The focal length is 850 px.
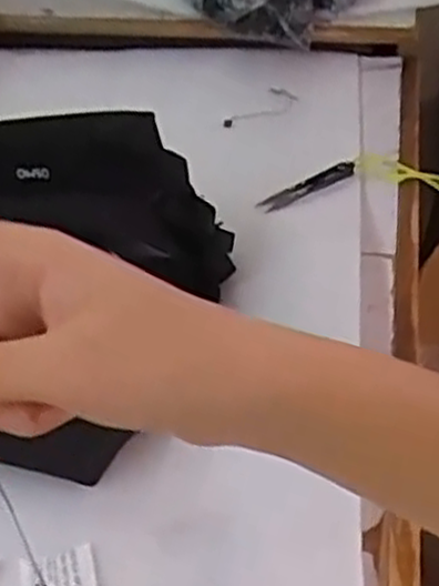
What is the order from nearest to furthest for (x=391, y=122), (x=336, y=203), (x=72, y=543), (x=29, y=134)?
(x=72, y=543), (x=29, y=134), (x=336, y=203), (x=391, y=122)

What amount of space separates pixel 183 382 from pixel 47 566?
0.29 m

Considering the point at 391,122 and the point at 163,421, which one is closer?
the point at 163,421

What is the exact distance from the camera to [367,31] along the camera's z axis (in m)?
0.90

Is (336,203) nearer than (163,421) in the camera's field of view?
No

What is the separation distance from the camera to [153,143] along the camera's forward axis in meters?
0.63

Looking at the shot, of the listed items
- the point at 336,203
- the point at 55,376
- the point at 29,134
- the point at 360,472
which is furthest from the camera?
the point at 336,203

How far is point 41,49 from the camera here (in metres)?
0.95

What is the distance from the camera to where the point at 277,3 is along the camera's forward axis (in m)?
0.88

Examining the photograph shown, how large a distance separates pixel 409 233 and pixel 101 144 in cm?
27.9

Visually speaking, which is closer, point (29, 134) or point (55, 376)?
point (55, 376)

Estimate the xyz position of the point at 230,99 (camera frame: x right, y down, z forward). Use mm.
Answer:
(11, -196, 881)

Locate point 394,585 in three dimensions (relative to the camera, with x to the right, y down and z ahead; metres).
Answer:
(0.098, 0.164, 0.466)

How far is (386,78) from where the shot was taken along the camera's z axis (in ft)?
2.95

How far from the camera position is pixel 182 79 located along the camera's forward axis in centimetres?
91.0

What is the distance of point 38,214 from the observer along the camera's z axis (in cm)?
62.7

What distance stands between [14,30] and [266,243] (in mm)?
436

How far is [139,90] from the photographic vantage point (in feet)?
3.05

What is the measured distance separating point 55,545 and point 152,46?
610 millimetres

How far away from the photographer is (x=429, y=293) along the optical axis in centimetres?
117.5

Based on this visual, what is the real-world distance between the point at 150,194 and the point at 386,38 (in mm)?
426

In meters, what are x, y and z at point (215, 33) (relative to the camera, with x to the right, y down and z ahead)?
(-0.003, -0.269, 0.908)

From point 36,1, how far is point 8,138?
1.212 ft
